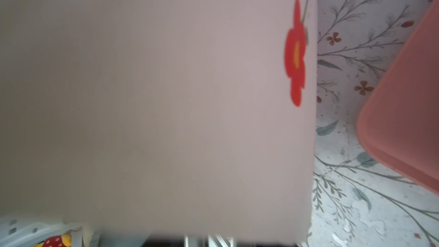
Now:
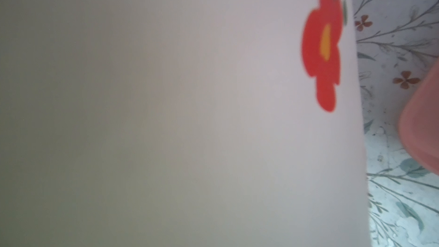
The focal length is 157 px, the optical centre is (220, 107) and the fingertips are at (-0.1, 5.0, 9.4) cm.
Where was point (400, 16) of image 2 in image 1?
[361, 36]
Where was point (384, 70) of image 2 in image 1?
[348, 79]
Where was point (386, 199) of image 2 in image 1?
[345, 186]
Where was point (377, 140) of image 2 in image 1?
[341, 137]
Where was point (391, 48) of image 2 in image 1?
[354, 61]
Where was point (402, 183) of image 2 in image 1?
[357, 172]
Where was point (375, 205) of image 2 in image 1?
[337, 192]
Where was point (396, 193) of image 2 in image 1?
[353, 181]
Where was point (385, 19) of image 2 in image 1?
[351, 37]
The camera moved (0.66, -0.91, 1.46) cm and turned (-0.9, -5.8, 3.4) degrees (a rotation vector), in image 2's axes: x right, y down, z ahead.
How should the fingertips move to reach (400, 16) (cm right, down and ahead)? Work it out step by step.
Match in image 1: (361, 36)
Lens distortion: small
Corrected for the turn = (361, 36) rotated by (0.9, 5.8, -3.4) degrees = (389, 16)
Disparity in x = 389 - 400 = -11 px
Pixels from centre = 389 - 220 = 169 px
Depth = (focal length · move right - pixels from centre · move ahead) / disparity = (157 · 0.66 - 169 · 1.46) / (-11) = (103.62 - 246.74) / (-11) = -143.12 / (-11) = 13.0 cm
Right of the camera ≈ 14.9 cm
Down from the camera ≈ -7.0 cm
Offset = (right, down, depth) - fingertips = (14.9, -7.0, 13.0) - (-0.1, 5.0, 9.4) = (15.0, -12.0, 3.6) cm
Would the fingertips close on that exact spot? no
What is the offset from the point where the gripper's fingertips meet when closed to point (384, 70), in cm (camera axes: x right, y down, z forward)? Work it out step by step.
Match in image 1: (348, 79)
Lens distortion: small
Corrected for the turn = (348, 79) rotated by (0.9, 5.8, -3.4) degrees = (375, 65)
Disparity in x = 375 - 384 = -9 px, too small to triangulate
Depth by eye ≈ 14.4 cm
Right of the camera ≈ 15.1 cm
Down from the camera ≈ -3.1 cm
Offset = (right, down, depth) - fingertips = (15.1, -3.1, 14.4) - (-0.1, 5.0, 9.4) = (15.2, -8.1, 5.0) cm
Would the fingertips close on that exact spot? no
